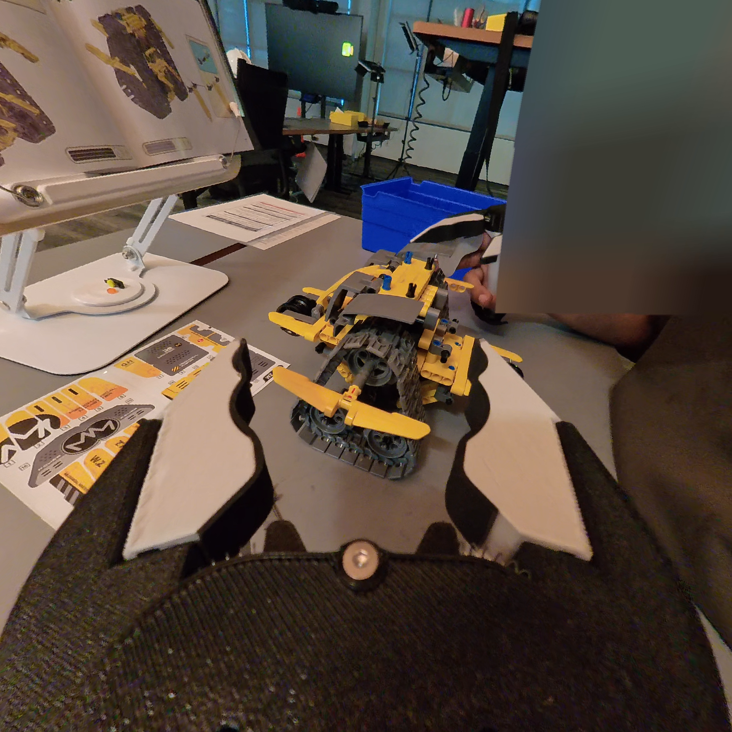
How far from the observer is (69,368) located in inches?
10.24

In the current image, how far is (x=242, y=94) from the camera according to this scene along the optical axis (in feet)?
5.16

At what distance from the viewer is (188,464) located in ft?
0.24

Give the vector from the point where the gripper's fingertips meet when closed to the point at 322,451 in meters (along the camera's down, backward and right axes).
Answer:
(0.081, -0.084, -0.033)

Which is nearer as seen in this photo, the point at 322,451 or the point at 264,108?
the point at 322,451

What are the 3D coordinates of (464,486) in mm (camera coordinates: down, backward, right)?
(27, -70, 23)

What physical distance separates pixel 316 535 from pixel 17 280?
1.052 ft

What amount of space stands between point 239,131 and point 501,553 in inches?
18.53

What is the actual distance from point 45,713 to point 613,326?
0.53m

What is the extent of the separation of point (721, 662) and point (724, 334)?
23.7 centimetres

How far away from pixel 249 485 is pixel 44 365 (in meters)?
0.31

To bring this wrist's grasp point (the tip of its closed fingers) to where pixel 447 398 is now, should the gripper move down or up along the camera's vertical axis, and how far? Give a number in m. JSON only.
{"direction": "down", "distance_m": 0.039}

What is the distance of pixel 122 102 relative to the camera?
9.26 inches

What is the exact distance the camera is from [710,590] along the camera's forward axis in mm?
194

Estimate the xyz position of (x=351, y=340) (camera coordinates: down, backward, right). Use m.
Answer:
(-0.014, -0.174, -0.008)

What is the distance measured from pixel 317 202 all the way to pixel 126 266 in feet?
11.24

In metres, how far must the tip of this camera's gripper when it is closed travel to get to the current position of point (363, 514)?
0.13

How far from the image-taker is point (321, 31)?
14.716 ft

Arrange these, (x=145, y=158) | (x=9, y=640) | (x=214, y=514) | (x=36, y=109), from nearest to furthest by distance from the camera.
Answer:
(x=214, y=514)
(x=9, y=640)
(x=36, y=109)
(x=145, y=158)

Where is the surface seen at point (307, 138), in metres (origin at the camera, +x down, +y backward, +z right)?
(-3.460, -4.664, -0.895)

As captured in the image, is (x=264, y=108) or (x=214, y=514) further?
(x=264, y=108)

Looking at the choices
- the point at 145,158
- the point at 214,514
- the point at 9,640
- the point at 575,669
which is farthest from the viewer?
the point at 145,158

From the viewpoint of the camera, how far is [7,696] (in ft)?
0.14

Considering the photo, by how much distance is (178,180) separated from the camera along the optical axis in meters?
0.27

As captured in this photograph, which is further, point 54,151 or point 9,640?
point 54,151

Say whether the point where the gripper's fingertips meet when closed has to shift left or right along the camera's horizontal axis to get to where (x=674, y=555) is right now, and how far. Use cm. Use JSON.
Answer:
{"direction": "right", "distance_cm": 21.8}

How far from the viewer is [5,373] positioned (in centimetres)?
25.2
